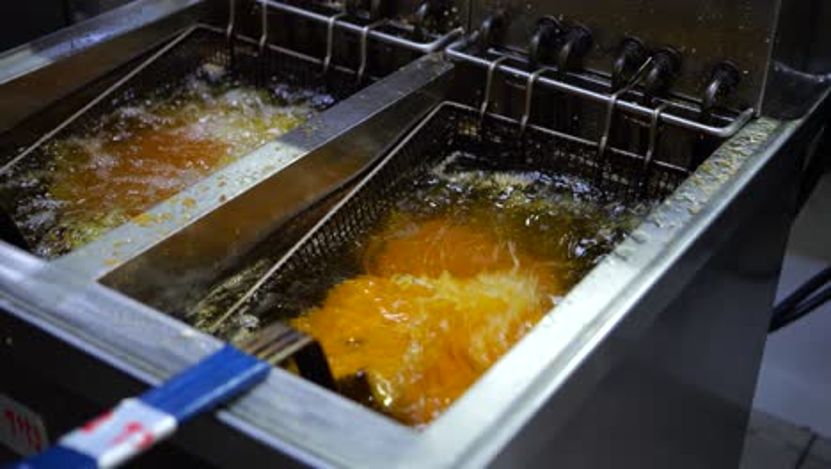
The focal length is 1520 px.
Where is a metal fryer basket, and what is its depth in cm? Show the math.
Pixel: (416, 160)
Edge pixels: (224, 317), (686, 171)
Size in pixels = √((686 − 224)² + (317 − 171)²) = 485 px
Actual size ≈ 36.2 cm
Distance from the camera = focal length × actual size / size in pixels = 1520 × 36.2 / 485 = 113.5 cm
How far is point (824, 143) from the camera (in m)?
1.21
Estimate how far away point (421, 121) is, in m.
1.18
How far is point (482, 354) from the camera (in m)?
0.99
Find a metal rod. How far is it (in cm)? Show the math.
Pixel: (602, 98)
Edge pixels: (446, 52), (737, 130)
Size in pixels = √((737 − 446)² + (130 − 52)²) = 301 px
Actual size ≈ 23.4 cm
Distance from the camera = focal length × actual size / size in pixels = 1520 × 23.4 / 301 = 118.2 cm
